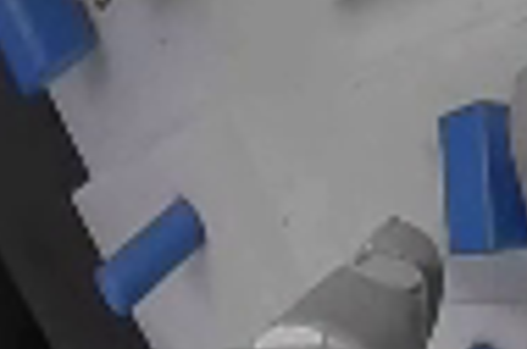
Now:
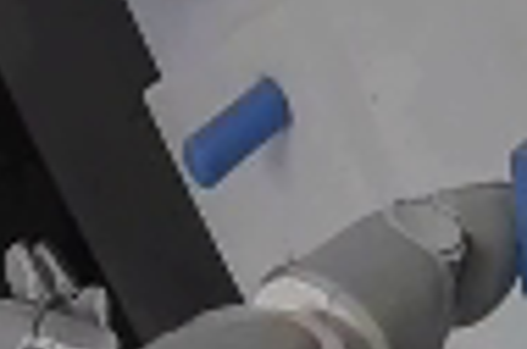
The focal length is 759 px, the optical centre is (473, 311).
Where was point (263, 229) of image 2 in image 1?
[192, 338]
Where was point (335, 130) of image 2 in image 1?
[250, 250]
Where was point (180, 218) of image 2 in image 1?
[116, 323]
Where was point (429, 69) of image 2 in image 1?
[335, 200]
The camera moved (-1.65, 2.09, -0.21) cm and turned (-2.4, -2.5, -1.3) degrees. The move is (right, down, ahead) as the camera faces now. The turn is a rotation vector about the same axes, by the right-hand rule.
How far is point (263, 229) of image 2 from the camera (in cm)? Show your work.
Same point in image 1: (192, 338)
Lens distortion: too large to triangulate
Depth ≈ 31.6 cm
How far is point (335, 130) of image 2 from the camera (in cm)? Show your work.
Same point in image 1: (250, 250)
Lens distortion: too large to triangulate
Depth ≈ 24.6 cm
